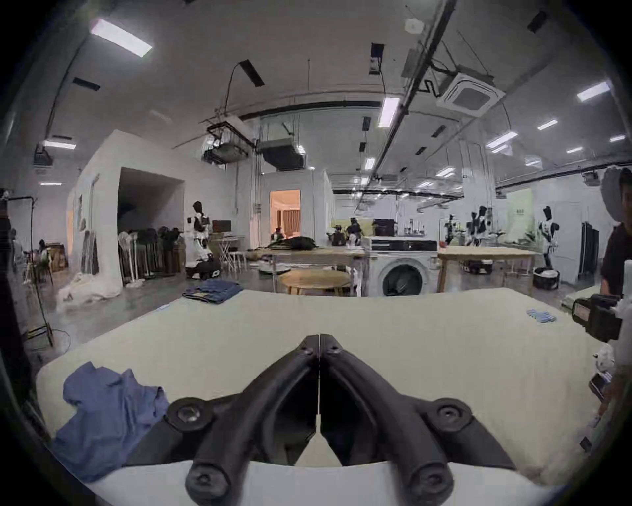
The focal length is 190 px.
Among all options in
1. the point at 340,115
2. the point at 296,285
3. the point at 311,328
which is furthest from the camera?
the point at 340,115

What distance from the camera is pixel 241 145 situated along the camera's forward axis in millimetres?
5268

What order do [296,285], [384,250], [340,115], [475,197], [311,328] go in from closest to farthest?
[311,328] < [384,250] < [296,285] < [475,197] < [340,115]

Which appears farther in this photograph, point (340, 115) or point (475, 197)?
point (340, 115)

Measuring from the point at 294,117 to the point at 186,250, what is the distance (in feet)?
18.86

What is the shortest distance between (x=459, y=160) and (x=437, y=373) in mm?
8452

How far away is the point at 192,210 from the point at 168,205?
2.531ft

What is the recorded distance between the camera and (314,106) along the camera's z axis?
3303 mm

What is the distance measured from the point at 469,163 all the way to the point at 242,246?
8.59 m

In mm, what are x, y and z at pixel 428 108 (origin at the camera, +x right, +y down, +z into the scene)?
(3777, -4893, 4305)

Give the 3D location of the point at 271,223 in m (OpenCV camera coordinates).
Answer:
(-1.634, -1.107, 6.627)

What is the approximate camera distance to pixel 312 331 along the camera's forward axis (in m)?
0.60

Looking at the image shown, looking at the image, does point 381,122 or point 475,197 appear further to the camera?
point 475,197

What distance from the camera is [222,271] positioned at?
4.10 m

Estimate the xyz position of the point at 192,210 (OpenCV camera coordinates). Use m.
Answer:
(-3.334, -1.165, 4.253)

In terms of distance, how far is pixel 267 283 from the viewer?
3356mm

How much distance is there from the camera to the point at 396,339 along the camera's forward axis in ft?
1.70

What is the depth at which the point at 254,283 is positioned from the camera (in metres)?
3.31

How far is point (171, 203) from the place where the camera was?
3969 millimetres

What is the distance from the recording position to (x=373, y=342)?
516 mm

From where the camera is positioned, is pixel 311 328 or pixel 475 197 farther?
pixel 475 197

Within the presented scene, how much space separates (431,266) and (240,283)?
302.4cm

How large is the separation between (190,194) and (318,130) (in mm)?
5489
